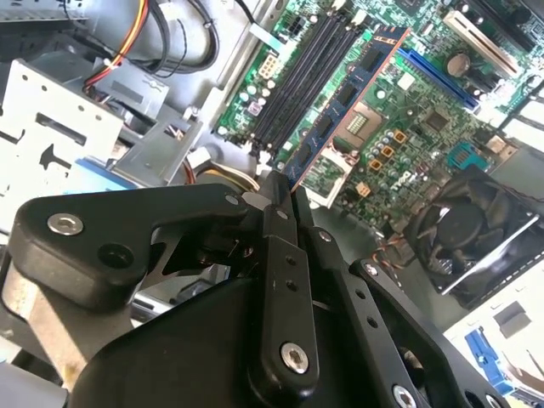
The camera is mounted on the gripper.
The spot at pixel (296, 81) is farther from the camera than the ram at (344, 97) by 16.8 centimetres.
The estimated distance from the spot at pixel (405, 78) to the spot at pixel (430, 65) is 2.4 centimetres.
Looking through the camera, the spot at pixel (516, 26) is about 29.4 centimetres away.
The camera sees the black fan at (455, 234) at a depth of 28.8 centimetres.
Between the spot at pixel (430, 65) and the spot at pixel (484, 390), the one closer to the camera is the spot at pixel (484, 390).
The image puts the spot at pixel (405, 78) at a depth of 31.9 centimetres.
